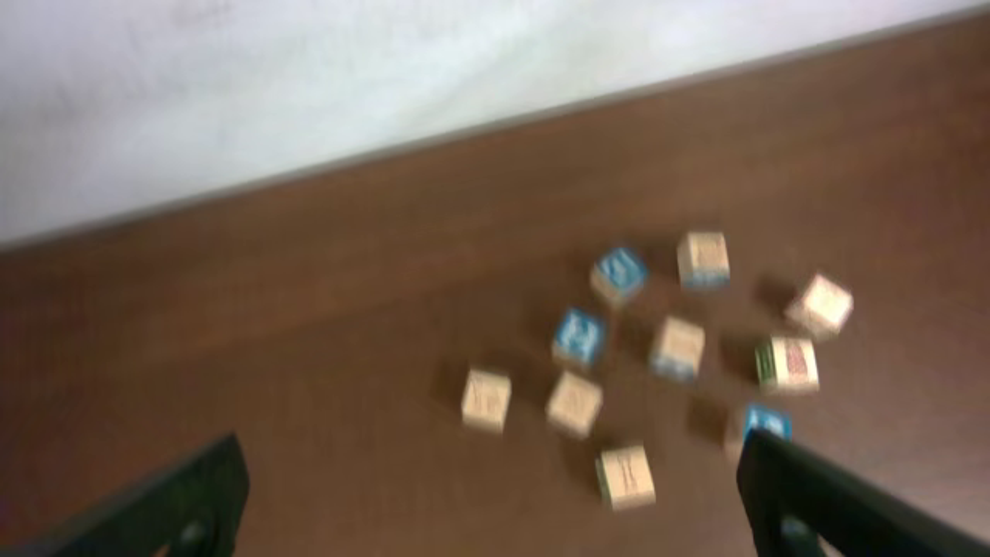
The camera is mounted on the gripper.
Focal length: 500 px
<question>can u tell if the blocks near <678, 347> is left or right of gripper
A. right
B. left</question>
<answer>A</answer>
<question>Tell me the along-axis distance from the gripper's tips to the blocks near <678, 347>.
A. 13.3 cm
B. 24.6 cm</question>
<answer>B</answer>
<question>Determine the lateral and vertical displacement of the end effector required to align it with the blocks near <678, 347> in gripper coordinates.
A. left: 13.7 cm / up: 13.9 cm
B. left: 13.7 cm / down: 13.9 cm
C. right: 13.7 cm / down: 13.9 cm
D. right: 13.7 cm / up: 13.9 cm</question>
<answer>C</answer>
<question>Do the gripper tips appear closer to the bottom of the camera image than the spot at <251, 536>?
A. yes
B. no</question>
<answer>B</answer>
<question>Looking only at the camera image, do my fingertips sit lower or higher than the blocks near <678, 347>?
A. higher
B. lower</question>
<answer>B</answer>
